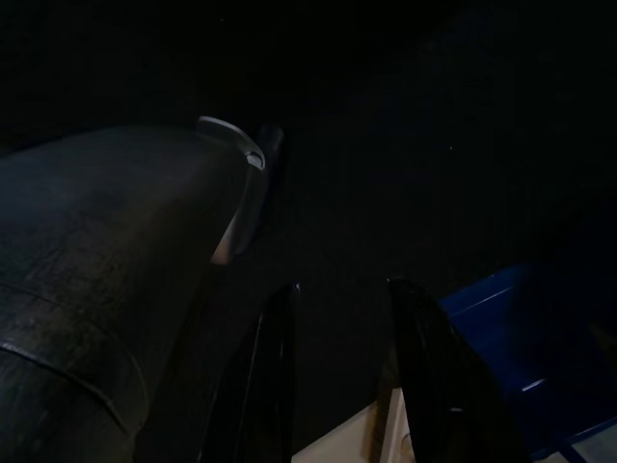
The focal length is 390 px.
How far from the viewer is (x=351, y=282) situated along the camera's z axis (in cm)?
64.8

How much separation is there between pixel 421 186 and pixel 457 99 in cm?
14.0

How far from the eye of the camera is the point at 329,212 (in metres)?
0.634

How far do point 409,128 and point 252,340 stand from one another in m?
0.579

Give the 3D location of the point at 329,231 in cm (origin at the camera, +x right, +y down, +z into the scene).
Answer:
(3.3, 0.8, 63.9)

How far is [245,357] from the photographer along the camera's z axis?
7.7cm

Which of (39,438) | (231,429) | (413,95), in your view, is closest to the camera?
(231,429)

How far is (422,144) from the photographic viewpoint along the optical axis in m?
0.608

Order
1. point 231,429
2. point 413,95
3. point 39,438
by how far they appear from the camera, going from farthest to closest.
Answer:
point 413,95
point 39,438
point 231,429

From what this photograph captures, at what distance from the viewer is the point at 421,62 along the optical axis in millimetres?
586

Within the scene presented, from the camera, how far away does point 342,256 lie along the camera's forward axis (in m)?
0.643

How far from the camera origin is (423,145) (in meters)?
0.608

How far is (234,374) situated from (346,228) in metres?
0.569

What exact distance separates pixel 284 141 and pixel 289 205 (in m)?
0.104

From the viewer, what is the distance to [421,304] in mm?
88

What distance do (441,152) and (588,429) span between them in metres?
0.416

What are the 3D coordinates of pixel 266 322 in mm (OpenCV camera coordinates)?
(-9, 21, 85)

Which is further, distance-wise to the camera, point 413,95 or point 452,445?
point 413,95

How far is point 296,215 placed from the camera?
2.091 ft

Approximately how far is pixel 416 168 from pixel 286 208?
216mm

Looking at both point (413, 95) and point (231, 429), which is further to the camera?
point (413, 95)

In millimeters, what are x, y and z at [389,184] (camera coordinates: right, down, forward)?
(129, -67, 623)

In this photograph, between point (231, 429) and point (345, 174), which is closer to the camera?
point (231, 429)
